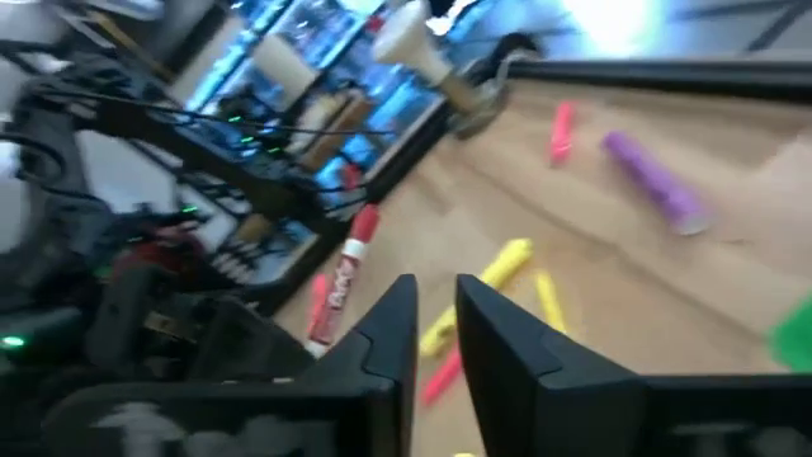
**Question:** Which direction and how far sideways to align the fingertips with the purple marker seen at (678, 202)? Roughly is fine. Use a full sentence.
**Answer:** Relative to the jaws, the side-to-side position of the purple marker seen at (678, 202) is 0.15 m to the right.

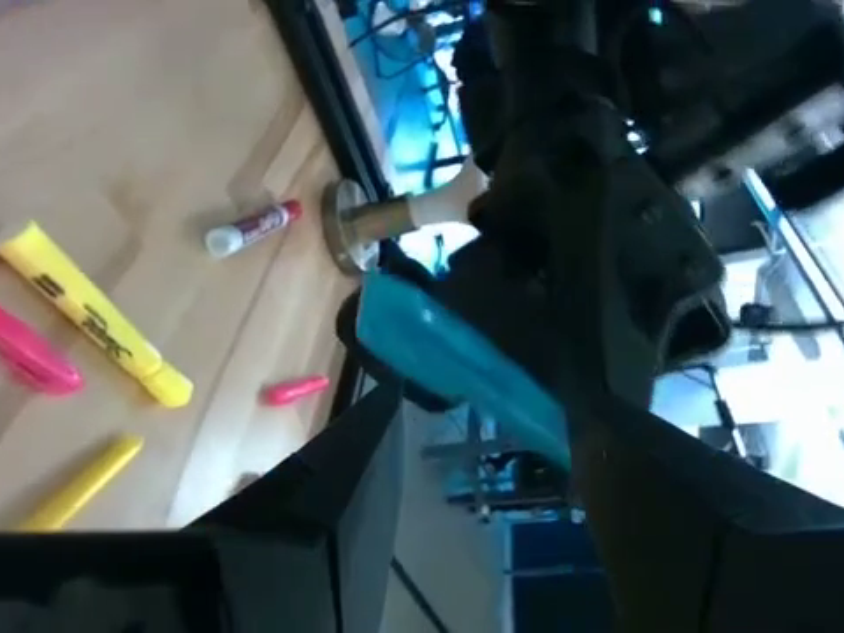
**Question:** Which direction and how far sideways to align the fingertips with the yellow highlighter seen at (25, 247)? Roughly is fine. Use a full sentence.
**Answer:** Relative to the jaws, the side-to-side position of the yellow highlighter seen at (25, 247) is 0.18 m to the left.

